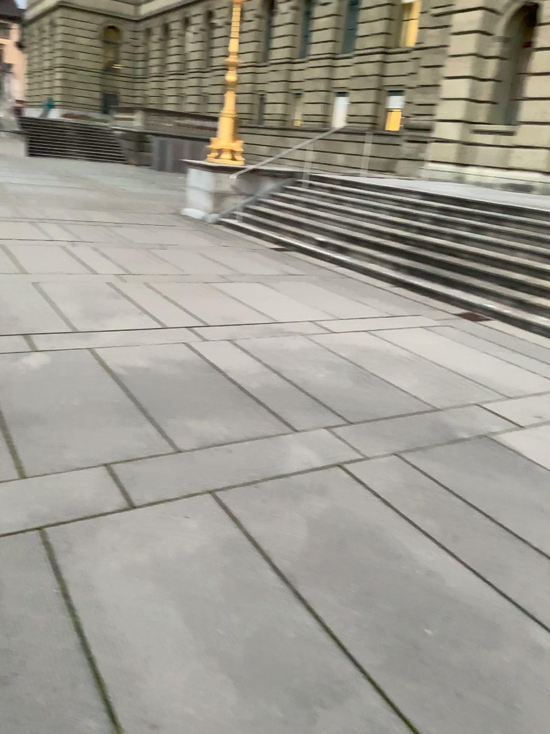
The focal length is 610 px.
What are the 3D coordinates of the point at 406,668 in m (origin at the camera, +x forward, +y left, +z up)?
(1.93, -0.42, -0.98)

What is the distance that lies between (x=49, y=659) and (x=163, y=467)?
1208 millimetres

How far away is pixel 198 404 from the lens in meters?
3.70

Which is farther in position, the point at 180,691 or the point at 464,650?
the point at 464,650

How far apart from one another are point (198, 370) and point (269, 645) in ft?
8.19

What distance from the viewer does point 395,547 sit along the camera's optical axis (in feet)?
8.28

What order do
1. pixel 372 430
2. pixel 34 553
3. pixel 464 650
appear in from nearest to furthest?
pixel 464 650
pixel 34 553
pixel 372 430

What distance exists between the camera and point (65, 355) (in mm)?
4195

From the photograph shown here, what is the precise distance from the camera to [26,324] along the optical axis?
4.65 meters

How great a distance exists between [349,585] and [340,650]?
1.08 ft

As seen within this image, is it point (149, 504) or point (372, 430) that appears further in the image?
point (372, 430)

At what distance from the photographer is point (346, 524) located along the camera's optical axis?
2646 mm

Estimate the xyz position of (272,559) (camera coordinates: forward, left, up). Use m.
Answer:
(2.36, 0.01, -0.78)

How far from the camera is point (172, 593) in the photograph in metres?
2.12

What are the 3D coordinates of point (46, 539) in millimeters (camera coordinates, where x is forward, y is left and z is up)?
(2326, 873, -689)

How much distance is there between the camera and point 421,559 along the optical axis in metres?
2.47

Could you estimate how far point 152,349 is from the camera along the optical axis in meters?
4.51

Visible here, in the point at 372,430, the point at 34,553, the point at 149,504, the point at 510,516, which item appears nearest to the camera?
the point at 34,553

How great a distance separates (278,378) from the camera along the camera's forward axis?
4262mm

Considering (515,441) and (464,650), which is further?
(515,441)

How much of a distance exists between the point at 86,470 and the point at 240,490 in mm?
729

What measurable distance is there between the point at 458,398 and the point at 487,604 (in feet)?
7.15

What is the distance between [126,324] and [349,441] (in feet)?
7.75
